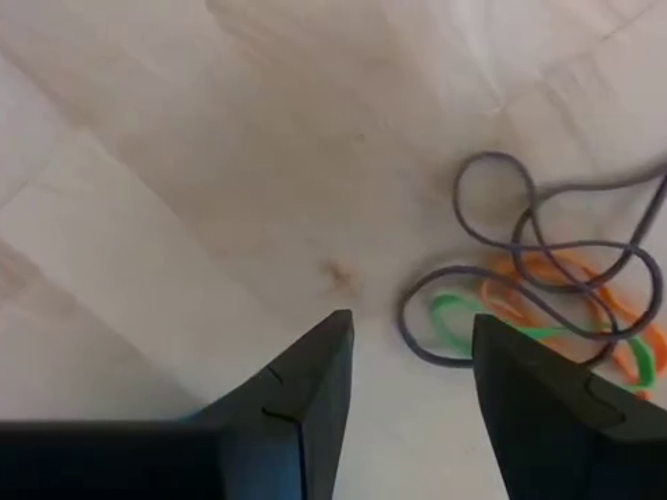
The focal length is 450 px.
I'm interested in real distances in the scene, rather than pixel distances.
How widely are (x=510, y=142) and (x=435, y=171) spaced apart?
2.2 centimetres

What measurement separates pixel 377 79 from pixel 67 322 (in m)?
0.127

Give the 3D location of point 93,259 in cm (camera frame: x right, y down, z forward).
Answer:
(-7.4, 0.3, 14.7)

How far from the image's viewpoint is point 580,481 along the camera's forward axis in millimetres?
60

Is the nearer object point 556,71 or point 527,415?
point 527,415

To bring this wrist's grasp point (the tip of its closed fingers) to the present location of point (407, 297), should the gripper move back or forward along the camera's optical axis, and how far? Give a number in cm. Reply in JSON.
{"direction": "forward", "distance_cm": 3.8}

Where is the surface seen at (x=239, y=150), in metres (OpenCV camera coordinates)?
(-0.026, -0.028, 0.129)

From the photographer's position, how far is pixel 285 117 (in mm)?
125

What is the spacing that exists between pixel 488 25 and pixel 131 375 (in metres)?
0.159

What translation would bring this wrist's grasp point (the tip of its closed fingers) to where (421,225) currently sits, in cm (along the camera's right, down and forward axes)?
(0.6, -2.7, 2.8)

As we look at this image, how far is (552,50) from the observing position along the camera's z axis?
0.368 ft

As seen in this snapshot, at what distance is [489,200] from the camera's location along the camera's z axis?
0.130 metres

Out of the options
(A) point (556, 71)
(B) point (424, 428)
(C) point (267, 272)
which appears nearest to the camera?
(A) point (556, 71)

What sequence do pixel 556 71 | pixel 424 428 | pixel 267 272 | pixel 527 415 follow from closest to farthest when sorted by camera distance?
1. pixel 527 415
2. pixel 556 71
3. pixel 267 272
4. pixel 424 428

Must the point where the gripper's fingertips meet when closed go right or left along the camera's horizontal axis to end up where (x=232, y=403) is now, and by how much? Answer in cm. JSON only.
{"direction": "left", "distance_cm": 3.5}

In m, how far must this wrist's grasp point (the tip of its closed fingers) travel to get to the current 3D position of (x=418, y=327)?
0.043

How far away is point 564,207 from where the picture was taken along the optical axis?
129 millimetres

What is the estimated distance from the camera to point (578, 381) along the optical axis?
0.069 meters

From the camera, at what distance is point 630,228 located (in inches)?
5.10

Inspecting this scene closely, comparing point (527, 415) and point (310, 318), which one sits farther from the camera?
point (310, 318)

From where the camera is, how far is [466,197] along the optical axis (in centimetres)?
13.0

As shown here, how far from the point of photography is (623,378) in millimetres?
151

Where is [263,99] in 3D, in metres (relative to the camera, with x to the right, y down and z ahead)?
(-0.018, -0.040, 0.123)

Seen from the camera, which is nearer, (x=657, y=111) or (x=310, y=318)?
(x=657, y=111)

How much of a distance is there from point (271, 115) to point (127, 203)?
51mm

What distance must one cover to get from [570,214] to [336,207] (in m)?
0.070

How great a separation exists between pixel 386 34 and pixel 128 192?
0.085 metres
